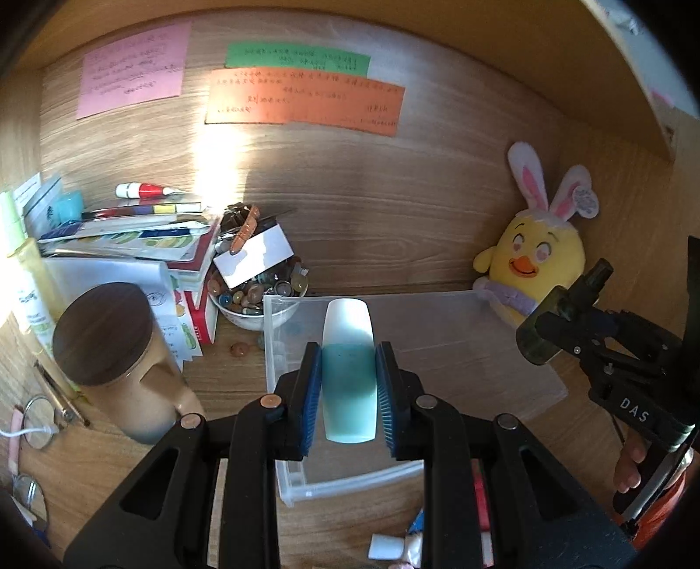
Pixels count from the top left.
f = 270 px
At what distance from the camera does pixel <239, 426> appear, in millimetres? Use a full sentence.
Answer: Measured from the camera, pixel <239, 426> is 62 millimetres away.
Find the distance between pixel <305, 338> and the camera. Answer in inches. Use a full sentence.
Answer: Seen from the camera, pixel <305, 338> lies at a depth of 10.3 inches.
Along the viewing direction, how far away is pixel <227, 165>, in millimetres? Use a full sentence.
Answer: The distance from the camera to pixel <227, 165> is 245 millimetres.
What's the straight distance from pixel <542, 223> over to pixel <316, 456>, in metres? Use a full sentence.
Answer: The estimated distance from pixel <316, 456> to pixel <542, 223> is 0.385 metres.
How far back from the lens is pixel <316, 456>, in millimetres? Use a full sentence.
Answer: From the viewpoint of this photo, pixel <316, 456> is 188 millimetres away.
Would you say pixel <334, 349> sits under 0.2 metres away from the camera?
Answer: yes
